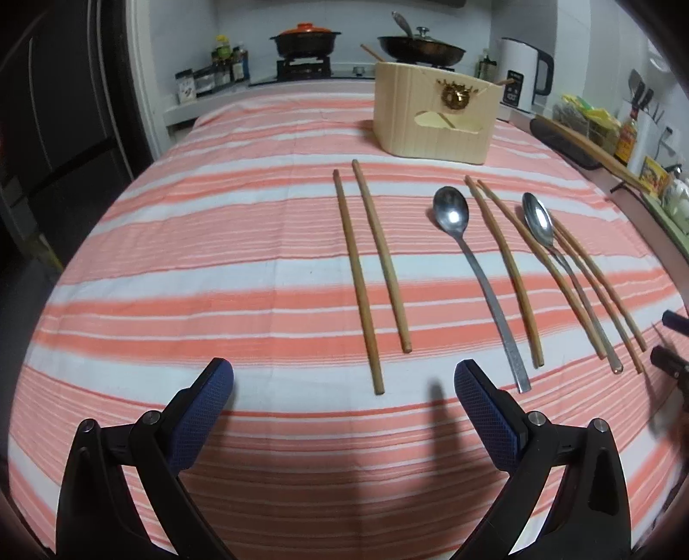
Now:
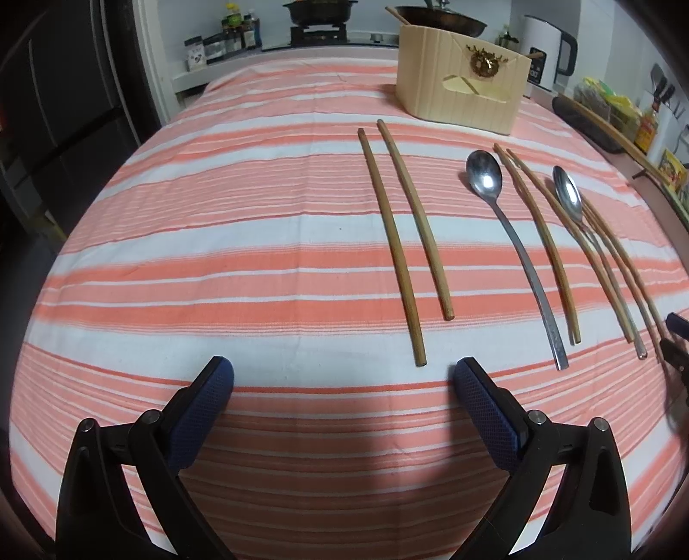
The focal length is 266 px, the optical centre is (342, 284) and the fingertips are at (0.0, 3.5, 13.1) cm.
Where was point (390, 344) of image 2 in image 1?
[352, 375]
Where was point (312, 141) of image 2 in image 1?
[290, 184]
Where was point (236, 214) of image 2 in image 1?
[220, 258]
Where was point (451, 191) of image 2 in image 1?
[418, 229]
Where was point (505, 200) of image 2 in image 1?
[472, 232]
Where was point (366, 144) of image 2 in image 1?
[339, 186]
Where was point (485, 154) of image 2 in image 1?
[451, 190]
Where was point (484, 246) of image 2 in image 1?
[446, 281]
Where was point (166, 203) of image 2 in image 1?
[157, 244]
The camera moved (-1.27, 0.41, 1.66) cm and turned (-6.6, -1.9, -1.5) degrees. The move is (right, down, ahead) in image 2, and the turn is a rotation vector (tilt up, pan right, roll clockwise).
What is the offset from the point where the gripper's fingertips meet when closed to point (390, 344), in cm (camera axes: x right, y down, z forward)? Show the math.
In image 1: (352, 375)
Lens distortion: small
Without the rotation = (352, 375) rotated by (6.6, 1.9, 1.5) degrees = (358, 342)
Parallax in x = 358 − 390 = -32 px
Pixels from centre = 358 − 342 = 16 px
Depth = (focal length × move right − pixels from centre × move ahead) ÷ parallax = (266 × (-1.27) − 16 × 1.66) ÷ (-32) = (-337.82 − 26.56) ÷ (-32) = -364.38 ÷ (-32) = 11.4 cm
Right of the camera = (x − centre x) × depth ÷ focal length = (390 − 342) × 11.4 ÷ 266 = 2.1 cm
Down from the camera = (y − centre y) × depth ÷ focal length = (344 − 284) × 11.4 ÷ 266 = 2.6 cm
Offset = (right, down, depth) − fingertips = (2.1, 2.6, 11.4) − (0.0, 3.5, 13.1) = (2.1, -0.9, -1.7) cm
If I closed now, would that point be between the fingertips? maybe
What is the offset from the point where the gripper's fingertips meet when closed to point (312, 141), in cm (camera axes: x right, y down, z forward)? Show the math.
In image 1: (290, 184)
Lens distortion: large, but it has little effect on this depth
Without the rotation = (290, 184) rotated by (6.6, 1.9, 1.5) degrees = (300, 147)
Parallax in x = 300 − 312 = -12 px
Pixels from centre = 300 − 342 = -42 px
Depth = (focal length × move right − pixels from centre × move ahead) ÷ parallax = (266 × (-1.27) − (-42) × 1.66) ÷ (-12) = (-337.82 − (-69.72)) ÷ (-12) = -268.1 ÷ (-12) = 22.3 cm
Right of the camera ≈ -2.8 cm
Down from the camera ≈ -13.5 cm
Offset = (right, down, depth) − fingertips = (-2.8, -13.5, 22.3) − (0.0, 3.5, 13.1) = (-2.8, -17.0, 9.2) cm
If I closed now, would that point be between the fingertips? no
